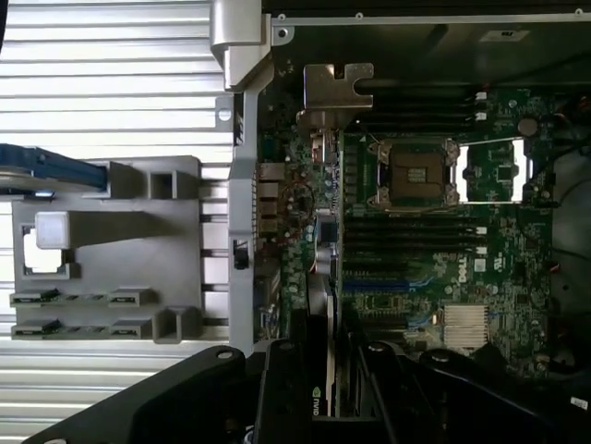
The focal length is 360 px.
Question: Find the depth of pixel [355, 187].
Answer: About 0.381 m.

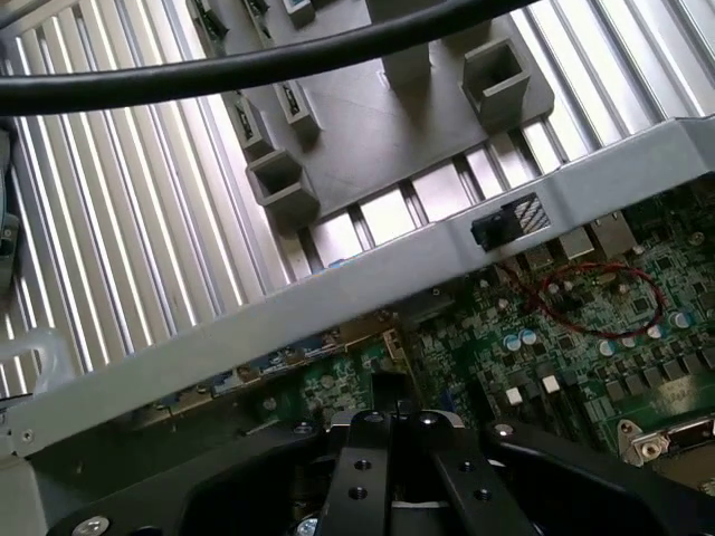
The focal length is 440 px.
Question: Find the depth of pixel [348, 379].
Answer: About 0.277 m.

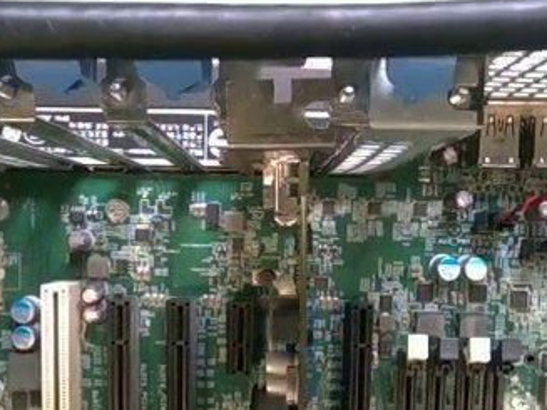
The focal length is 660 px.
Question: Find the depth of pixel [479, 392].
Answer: About 0.224 m.

